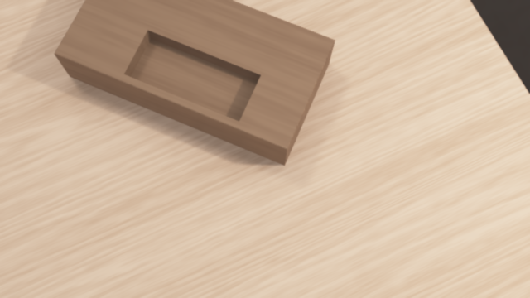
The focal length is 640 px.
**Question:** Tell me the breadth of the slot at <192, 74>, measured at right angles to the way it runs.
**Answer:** 1.4 in

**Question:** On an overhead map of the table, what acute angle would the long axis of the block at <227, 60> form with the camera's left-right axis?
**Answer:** 23°

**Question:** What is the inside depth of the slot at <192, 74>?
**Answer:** 0.5 in

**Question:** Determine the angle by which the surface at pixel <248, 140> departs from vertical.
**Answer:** 0°

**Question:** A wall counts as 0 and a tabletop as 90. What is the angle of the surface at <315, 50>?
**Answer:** 90°

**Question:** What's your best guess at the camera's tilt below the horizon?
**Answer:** 73°

